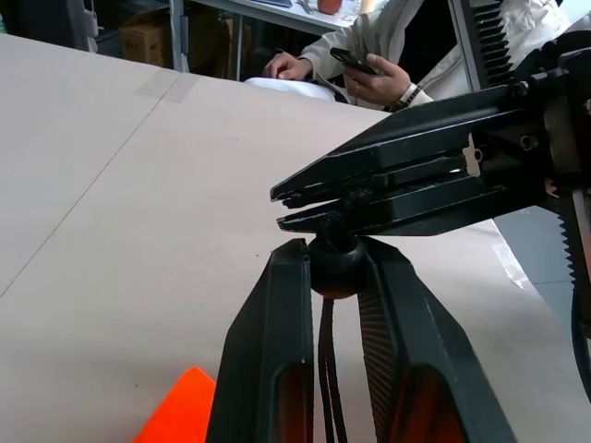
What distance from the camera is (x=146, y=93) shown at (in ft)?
1.472

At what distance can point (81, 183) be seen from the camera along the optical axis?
30.1 centimetres

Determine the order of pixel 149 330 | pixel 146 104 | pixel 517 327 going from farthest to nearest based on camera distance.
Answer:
pixel 146 104 > pixel 517 327 > pixel 149 330

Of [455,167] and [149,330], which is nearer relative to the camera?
[455,167]

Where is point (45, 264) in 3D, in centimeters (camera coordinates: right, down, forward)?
(-16.3, 2.6, 23.5)

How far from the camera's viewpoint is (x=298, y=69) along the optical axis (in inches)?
36.39

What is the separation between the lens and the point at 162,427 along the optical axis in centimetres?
15.4

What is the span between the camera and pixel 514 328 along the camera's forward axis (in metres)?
0.279

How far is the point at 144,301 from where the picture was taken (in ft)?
0.755

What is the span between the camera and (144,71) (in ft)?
1.628

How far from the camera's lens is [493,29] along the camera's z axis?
10.8 centimetres

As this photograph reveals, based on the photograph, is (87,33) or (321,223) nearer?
(321,223)

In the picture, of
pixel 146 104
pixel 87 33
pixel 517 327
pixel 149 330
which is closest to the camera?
pixel 149 330

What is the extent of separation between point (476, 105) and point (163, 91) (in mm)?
448

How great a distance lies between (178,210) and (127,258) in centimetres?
6.3

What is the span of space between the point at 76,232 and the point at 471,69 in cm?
26.5

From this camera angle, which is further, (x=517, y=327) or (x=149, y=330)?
(x=517, y=327)

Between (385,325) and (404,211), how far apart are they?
33 millimetres

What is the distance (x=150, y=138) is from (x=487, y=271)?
35.0cm

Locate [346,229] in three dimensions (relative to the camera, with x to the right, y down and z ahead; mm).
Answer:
(13, 1, 91)

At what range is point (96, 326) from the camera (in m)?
0.211

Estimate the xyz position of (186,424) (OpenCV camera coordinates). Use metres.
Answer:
(-0.047, 0.086, 0.155)

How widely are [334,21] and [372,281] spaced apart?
1.305m
